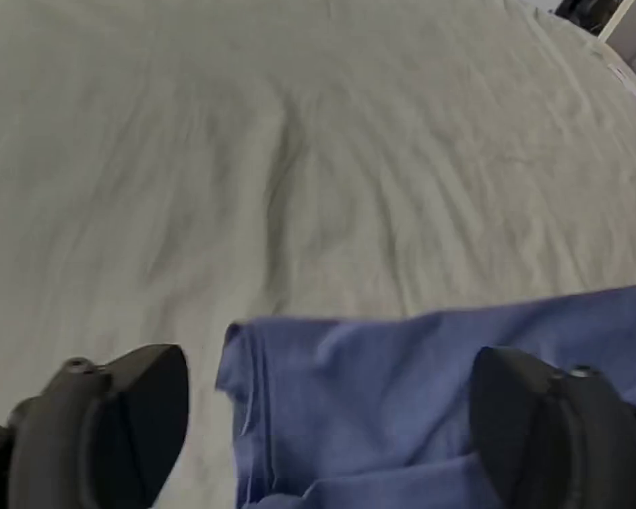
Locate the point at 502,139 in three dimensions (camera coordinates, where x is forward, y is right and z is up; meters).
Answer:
(0.387, 0.210, 0.124)

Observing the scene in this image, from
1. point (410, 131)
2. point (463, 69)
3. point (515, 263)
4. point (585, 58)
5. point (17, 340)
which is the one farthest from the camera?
point (585, 58)

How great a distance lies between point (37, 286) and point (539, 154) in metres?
0.493

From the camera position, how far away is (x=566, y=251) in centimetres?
32.4

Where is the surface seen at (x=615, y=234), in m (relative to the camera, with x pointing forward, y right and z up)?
(0.371, 0.354, 0.007)

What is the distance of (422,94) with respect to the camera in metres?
0.381

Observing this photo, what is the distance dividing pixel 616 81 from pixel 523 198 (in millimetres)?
804

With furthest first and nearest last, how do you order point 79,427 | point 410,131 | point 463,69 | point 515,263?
point 463,69, point 410,131, point 515,263, point 79,427

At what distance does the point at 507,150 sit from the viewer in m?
0.378

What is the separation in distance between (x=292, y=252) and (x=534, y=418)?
0.602 ft

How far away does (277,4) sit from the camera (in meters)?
0.403

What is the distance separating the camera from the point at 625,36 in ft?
2.861

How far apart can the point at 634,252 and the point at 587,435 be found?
1.490 ft

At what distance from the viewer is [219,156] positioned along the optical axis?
0.262 meters

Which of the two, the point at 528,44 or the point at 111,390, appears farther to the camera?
the point at 528,44

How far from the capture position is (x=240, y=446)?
17.5 cm

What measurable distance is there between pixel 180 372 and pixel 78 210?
0.158 meters

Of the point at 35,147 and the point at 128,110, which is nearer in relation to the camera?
the point at 35,147

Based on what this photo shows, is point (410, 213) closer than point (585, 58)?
Yes

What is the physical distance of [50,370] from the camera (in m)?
0.164

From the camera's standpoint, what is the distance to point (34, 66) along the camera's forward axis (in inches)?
9.81

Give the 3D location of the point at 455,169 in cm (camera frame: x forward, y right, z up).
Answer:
(33.1, 12.6, 7.5)

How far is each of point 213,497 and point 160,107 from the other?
0.869 feet
